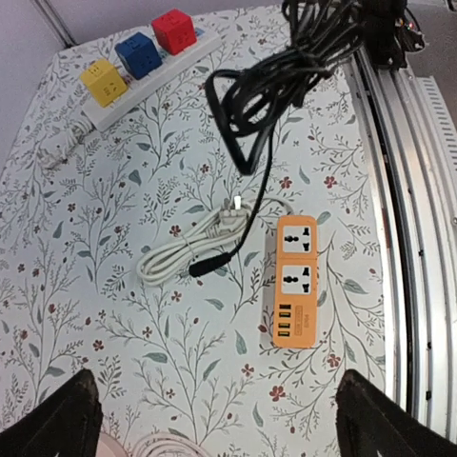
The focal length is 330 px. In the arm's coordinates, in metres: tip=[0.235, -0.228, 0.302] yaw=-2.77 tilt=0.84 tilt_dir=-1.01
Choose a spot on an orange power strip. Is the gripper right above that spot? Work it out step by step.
Orange power strip: at (294, 323)
Where the gripper would land: (270, 360)
Error right in the picture ≈ 0.030 m
Error up in the picture ≈ 0.042 m
Picture right, in the arm's axes = (cos(yaw), sin(yaw)) = (cos(-2.77), sin(-2.77)) = (-0.932, -0.363)
Picture up, in the arm's axes = (-sin(yaw), cos(yaw)) = (0.363, -0.932)
Move = error right × picture right + error up × picture up = 0.030 × (-0.932, -0.363) + 0.042 × (0.363, -0.932) = (-0.013, -0.050) m
Target = tip + move = (0.235, -0.228) + (-0.013, -0.050) = (0.222, -0.278) m
Length of the move = √((-0.013)² + (-0.050)²) = 0.052 m
Lined up (within 0.02 m)? 0.052 ≥ 0.02, so no
